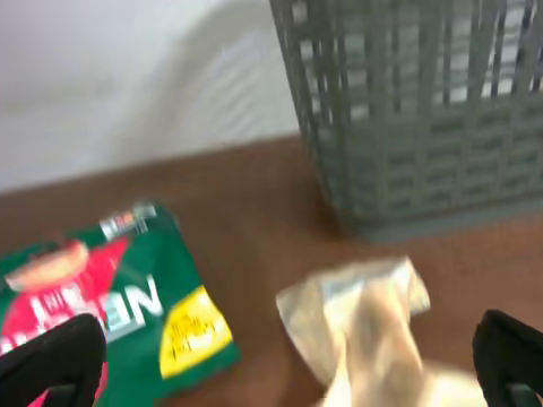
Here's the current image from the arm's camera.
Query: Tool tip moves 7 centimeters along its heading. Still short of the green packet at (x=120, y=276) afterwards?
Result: yes
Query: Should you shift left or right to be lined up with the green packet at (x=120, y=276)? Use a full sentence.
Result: The side of the gripper that the green packet at (x=120, y=276) is on is the left.
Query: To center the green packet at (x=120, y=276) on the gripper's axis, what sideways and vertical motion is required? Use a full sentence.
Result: To center the green packet at (x=120, y=276) on the tool axis, the gripper moves 13.2 centimeters left and 9.6 centimeters down.
